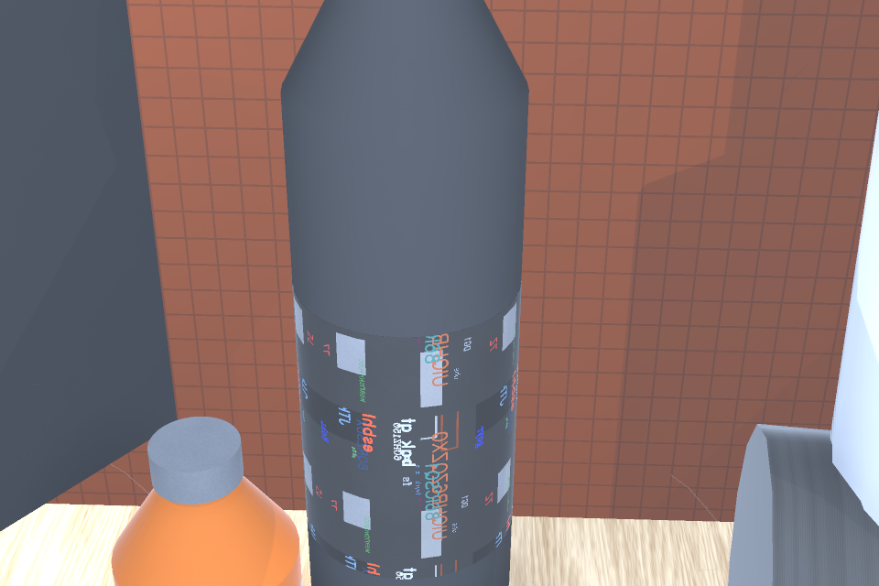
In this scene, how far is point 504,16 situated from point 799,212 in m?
0.170

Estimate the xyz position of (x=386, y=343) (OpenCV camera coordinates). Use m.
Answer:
(-0.019, 0.018, 0.471)

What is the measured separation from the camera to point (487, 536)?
21.04 inches

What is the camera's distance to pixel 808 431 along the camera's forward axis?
370 mm

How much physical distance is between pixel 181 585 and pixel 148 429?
8.9cm

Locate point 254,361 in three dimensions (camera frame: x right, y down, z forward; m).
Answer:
(-0.096, 0.035, 0.679)

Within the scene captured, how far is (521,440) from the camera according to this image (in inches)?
27.50

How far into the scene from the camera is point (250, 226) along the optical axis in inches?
25.15

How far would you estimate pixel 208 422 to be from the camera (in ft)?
1.436

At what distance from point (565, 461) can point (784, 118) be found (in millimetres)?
218

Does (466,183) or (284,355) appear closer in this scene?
(466,183)

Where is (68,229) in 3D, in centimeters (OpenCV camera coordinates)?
(-12.3, -2.1, 43.5)

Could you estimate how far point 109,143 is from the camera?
0.437m

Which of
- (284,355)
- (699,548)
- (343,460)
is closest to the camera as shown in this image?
(343,460)

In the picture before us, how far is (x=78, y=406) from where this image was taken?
464 mm

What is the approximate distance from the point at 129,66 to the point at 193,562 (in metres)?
0.163

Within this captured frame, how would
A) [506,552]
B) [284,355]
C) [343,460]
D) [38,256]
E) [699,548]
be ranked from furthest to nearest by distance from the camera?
[284,355], [699,548], [506,552], [343,460], [38,256]

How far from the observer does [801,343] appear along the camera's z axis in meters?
0.661

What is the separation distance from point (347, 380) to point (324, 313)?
27mm

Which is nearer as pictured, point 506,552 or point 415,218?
point 415,218

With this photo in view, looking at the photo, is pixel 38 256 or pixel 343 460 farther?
pixel 343 460

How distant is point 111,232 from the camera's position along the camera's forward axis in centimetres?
45.0

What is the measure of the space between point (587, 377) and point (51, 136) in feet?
1.114
